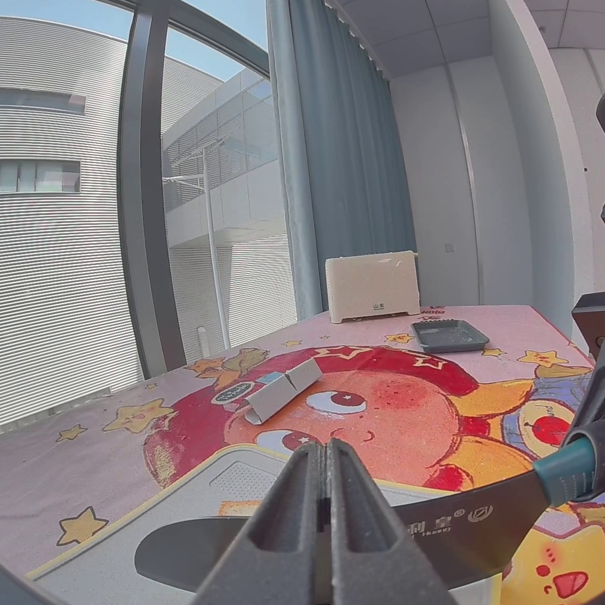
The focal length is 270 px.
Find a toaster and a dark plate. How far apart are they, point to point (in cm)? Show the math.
Toaster: pixel (374, 285), depth ≈ 66.7 cm
Dark plate: pixel (451, 335), depth ≈ 44.2 cm
Difference across the image ≈ 13.7 cm
Depth difference = 66.7 - 44.2 = 22.5 cm
Straight-line distance = √(difference across the image² + depth difference²) = √(13.7² + 22.5²) = 26.3 cm
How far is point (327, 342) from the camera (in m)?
0.52
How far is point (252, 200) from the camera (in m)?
1.13
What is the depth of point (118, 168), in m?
0.66
